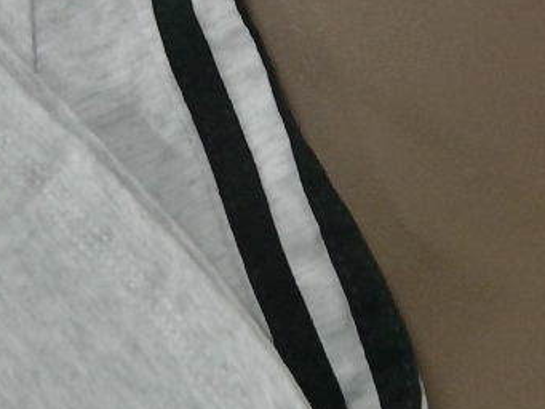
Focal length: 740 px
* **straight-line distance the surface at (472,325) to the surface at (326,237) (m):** 0.041
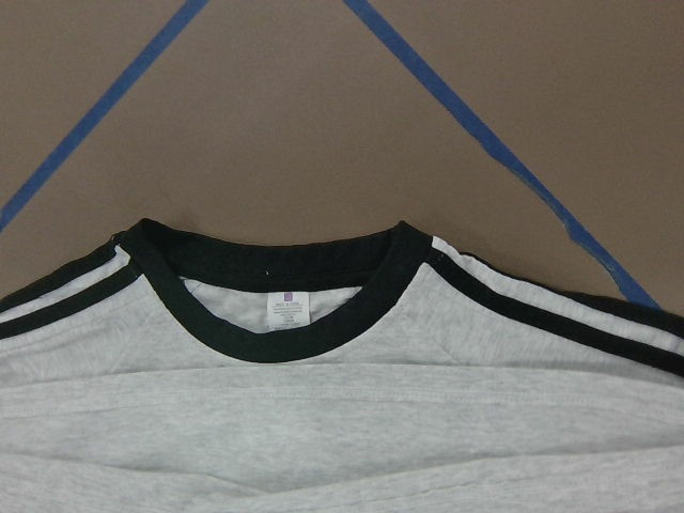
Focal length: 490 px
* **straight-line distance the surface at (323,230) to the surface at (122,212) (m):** 0.129
